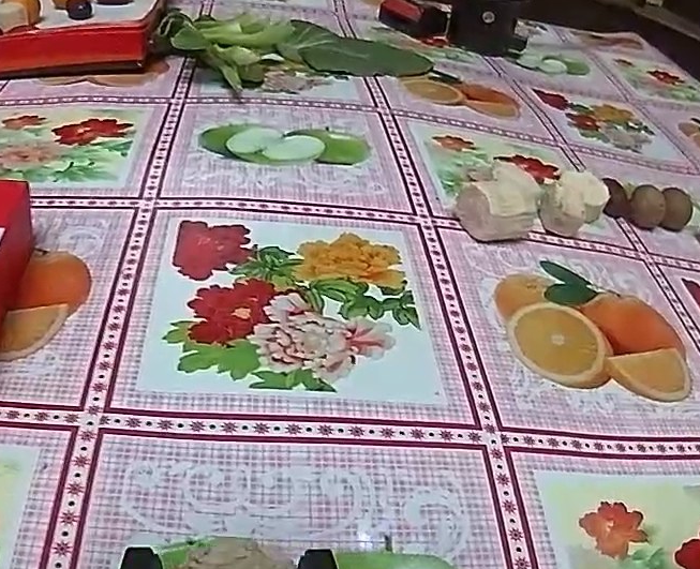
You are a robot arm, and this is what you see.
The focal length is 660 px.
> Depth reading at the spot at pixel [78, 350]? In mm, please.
199
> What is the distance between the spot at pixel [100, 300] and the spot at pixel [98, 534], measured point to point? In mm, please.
96
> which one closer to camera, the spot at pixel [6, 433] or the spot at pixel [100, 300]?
spot at pixel [6, 433]
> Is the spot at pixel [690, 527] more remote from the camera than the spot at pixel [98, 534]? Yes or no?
yes
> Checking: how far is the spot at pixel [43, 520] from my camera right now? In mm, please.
148
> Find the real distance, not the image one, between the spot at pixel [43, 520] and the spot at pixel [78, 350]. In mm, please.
65
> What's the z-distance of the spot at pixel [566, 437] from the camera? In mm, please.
206
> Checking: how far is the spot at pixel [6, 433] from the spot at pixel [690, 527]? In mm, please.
215
